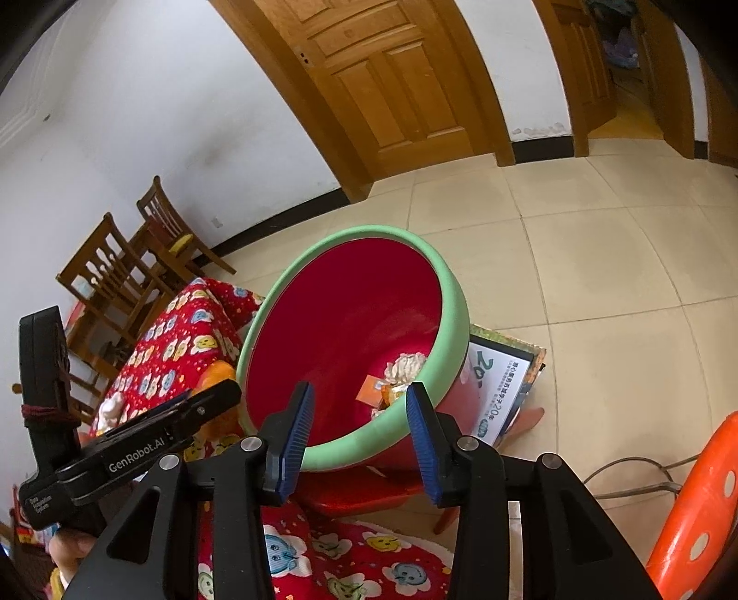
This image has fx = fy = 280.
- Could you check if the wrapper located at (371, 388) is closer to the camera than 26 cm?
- No.
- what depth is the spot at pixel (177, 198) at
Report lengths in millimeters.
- 1793 mm.
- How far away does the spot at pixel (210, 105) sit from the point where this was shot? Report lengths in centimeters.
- 115.0 cm.
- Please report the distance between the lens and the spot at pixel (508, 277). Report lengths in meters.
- 0.820 m.
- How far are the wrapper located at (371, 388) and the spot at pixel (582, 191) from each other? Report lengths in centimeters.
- 118.9 cm.
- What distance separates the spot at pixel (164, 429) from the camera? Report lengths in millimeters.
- 107 mm.
